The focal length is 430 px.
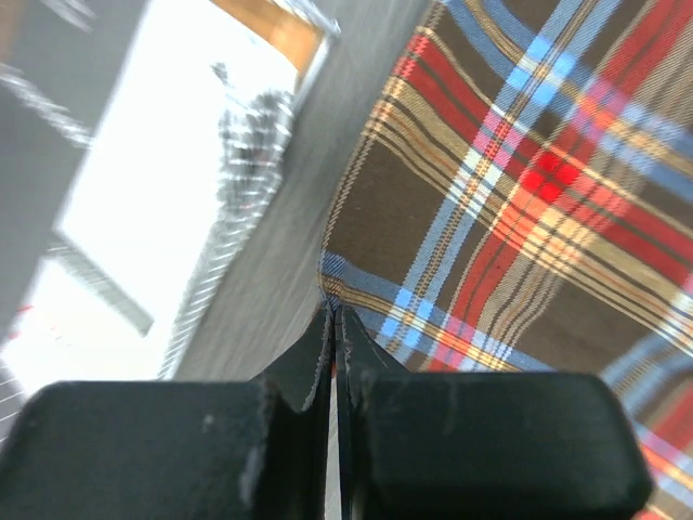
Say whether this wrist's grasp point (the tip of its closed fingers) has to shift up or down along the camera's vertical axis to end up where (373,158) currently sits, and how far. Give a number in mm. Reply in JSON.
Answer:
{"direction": "up", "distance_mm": 63}

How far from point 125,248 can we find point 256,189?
9.3cm

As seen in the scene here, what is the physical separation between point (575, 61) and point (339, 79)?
0.105 meters

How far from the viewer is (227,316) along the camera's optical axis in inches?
9.89

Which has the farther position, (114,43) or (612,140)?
(114,43)

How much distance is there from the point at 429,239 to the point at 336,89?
0.088 m

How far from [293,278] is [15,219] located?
177 millimetres

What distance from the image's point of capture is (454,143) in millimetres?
189

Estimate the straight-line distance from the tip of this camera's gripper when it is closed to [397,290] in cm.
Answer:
6.0

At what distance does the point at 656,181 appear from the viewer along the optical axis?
175mm

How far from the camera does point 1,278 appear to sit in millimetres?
266

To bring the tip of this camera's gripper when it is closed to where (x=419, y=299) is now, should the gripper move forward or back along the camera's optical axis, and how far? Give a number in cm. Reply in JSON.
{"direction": "forward", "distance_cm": 5.5}

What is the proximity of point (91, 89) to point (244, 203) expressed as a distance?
115 mm

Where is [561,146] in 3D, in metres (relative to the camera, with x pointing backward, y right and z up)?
(-0.182, 0.092, 0.050)

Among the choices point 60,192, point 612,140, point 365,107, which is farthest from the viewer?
point 60,192

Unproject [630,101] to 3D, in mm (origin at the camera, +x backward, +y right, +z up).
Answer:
(-173, 116, 66)

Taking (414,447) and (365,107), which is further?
(365,107)

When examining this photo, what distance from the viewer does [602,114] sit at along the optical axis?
0.575ft

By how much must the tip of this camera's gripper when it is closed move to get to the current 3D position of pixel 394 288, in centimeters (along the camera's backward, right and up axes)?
(-5.2, 2.6, 0.6)

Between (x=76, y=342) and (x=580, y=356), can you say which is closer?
(x=580, y=356)

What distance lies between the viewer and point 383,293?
0.661ft

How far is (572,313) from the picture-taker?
195 millimetres

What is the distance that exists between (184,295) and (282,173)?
0.081 m

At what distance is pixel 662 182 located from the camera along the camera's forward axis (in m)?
0.175

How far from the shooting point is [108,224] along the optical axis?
233 mm

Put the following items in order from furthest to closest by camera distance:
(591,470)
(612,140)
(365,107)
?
(365,107), (612,140), (591,470)

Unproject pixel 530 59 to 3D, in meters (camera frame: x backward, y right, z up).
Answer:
(-0.177, 0.077, 0.086)
